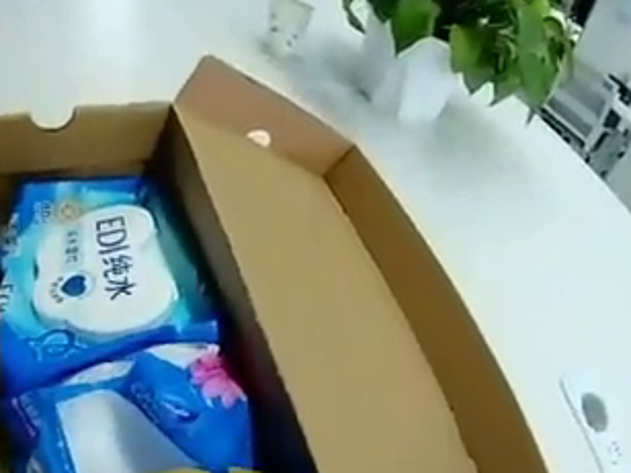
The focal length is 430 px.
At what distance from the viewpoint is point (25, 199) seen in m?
0.224

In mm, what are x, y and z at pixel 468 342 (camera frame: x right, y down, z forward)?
(100, 65, 260)

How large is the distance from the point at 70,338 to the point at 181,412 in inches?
2.74

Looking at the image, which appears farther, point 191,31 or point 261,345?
point 191,31

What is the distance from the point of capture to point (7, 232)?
0.217 metres

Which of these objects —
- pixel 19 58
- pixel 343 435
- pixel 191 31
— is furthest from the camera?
pixel 191 31

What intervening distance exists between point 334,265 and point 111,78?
0.357 meters

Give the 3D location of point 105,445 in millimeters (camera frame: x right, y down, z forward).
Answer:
(-67, 70, 120)

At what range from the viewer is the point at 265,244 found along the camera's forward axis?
0.209m

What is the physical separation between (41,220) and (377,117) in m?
0.439

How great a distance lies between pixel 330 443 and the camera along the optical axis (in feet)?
0.467

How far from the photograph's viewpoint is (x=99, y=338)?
0.166 metres

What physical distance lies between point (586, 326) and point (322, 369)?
0.381 m

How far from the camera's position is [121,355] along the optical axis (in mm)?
159

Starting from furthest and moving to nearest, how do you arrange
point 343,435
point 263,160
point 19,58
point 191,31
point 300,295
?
point 191,31
point 19,58
point 263,160
point 300,295
point 343,435

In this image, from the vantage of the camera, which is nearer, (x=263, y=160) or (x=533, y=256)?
(x=263, y=160)

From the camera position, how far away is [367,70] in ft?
1.915

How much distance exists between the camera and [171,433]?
12.9 centimetres

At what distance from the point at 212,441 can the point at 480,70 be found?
49.6cm

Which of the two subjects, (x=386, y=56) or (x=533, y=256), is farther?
(x=386, y=56)

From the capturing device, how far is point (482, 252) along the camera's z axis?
415 millimetres

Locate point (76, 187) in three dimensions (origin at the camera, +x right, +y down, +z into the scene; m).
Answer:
(-0.151, -0.034, 0.246)

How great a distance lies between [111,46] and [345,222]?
0.419 metres
